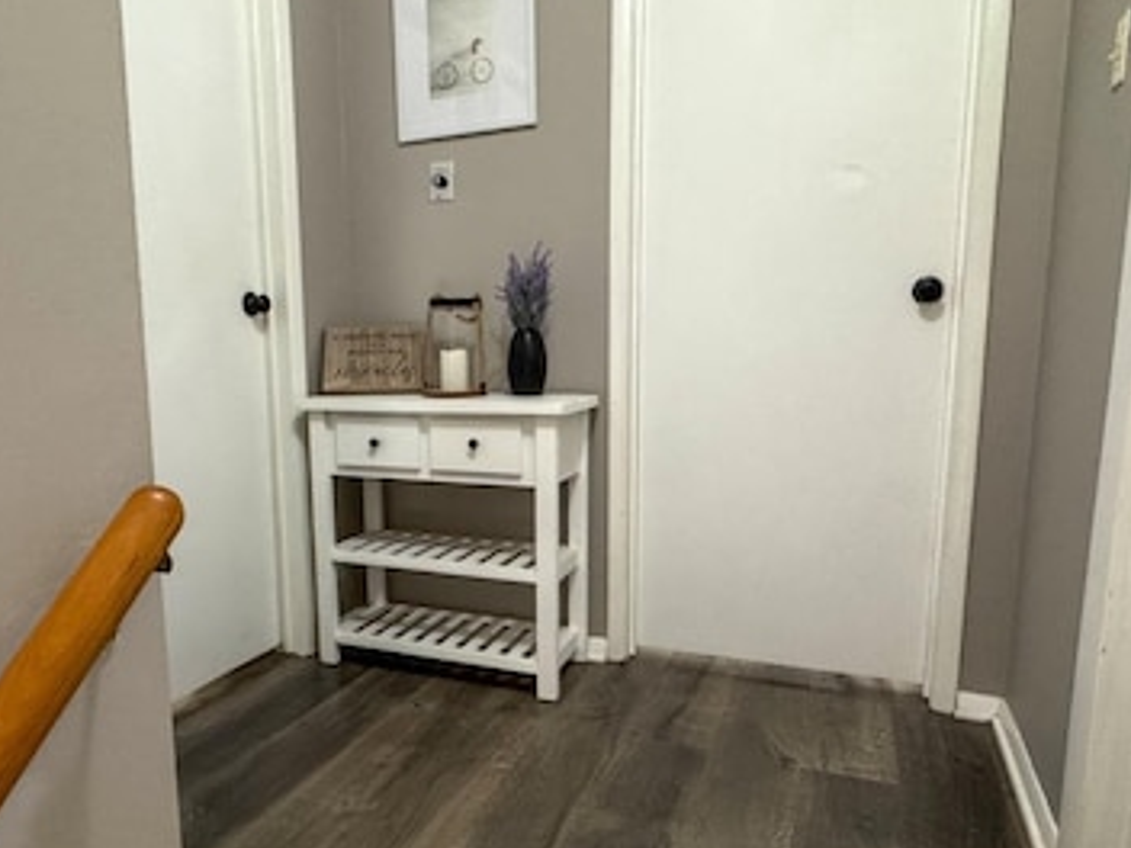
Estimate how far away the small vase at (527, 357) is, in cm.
205.2
